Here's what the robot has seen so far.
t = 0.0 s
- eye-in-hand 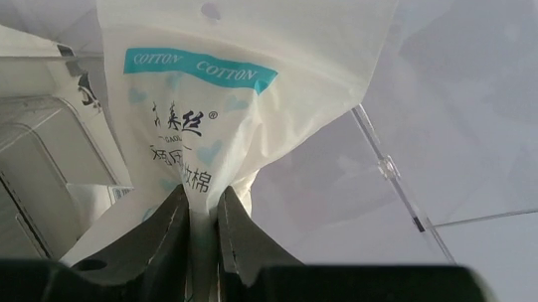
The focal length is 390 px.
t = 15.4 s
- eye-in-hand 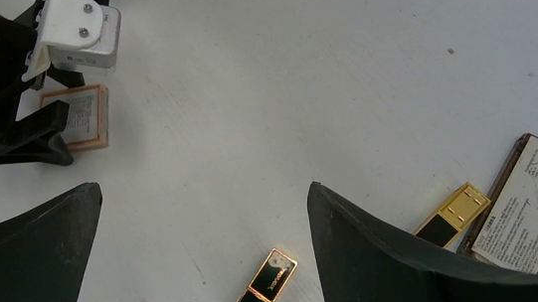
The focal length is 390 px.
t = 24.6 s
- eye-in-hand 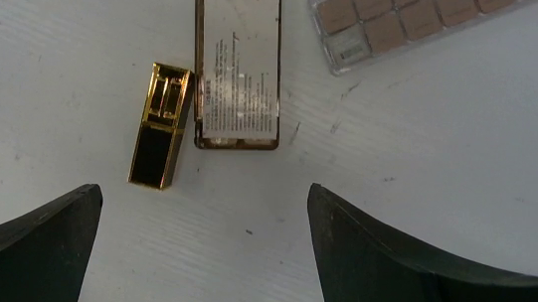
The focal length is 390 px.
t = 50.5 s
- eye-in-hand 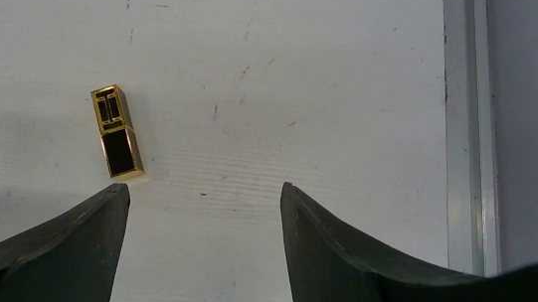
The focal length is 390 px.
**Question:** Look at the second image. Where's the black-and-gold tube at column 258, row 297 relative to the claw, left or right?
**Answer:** right

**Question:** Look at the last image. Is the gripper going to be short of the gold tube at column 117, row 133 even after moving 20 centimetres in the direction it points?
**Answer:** No.

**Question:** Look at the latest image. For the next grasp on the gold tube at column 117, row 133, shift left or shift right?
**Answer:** I'm going with left.

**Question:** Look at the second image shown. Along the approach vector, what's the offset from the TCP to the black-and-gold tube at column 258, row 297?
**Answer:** The black-and-gold tube at column 258, row 297: 1.8 centimetres.

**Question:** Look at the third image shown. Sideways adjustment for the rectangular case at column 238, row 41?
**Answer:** It comes to 1.6 centimetres right.

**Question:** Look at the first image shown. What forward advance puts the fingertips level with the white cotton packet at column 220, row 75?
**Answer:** 2.6 centimetres.

